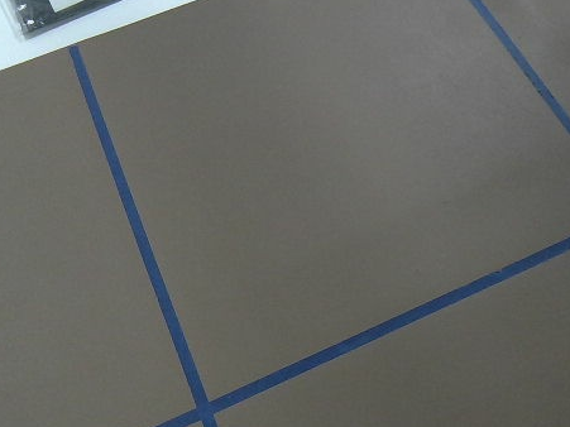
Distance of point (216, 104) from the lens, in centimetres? 58.0 cm
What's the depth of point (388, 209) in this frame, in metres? 0.518 m
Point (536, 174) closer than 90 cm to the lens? yes
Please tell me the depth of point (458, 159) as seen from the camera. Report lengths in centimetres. 53.4 cm
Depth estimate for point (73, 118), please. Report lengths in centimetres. 58.5 cm
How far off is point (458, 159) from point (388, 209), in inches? 3.2 in
